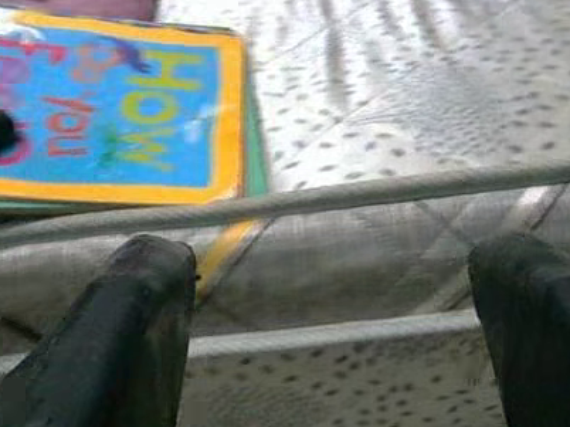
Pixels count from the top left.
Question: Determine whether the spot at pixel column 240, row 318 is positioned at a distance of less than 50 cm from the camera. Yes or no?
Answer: yes

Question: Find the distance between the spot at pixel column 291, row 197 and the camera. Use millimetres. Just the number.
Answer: 294

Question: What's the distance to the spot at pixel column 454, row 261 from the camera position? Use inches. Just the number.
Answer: 11.2

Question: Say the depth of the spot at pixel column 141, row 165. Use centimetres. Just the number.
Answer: 31.9

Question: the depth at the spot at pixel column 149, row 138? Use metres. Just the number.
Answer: 0.336

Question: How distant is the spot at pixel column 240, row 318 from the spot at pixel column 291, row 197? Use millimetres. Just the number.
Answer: 67

